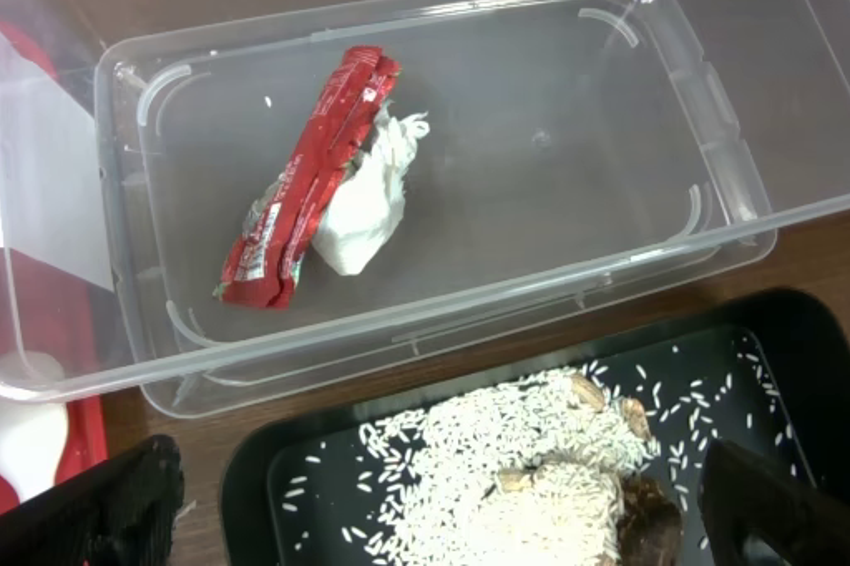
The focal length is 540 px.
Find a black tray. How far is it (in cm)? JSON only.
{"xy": [771, 336], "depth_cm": 26.3}
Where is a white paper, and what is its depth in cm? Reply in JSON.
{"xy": [43, 145], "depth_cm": 18.7}
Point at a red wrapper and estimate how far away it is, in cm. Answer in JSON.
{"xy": [263, 266], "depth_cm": 20.6}
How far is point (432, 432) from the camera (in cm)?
23.8
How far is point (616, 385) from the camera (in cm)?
25.3
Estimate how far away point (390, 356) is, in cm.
24.4
